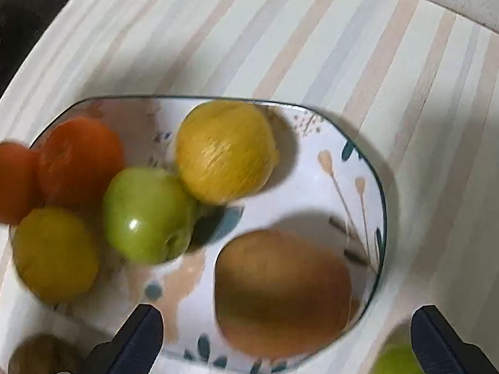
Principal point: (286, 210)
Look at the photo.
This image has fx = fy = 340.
With the camera at the origin and axes x right, y down, z forward, what are the coordinates of the green apple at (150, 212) in cm? Answer: (-7.0, -0.2, 17.0)
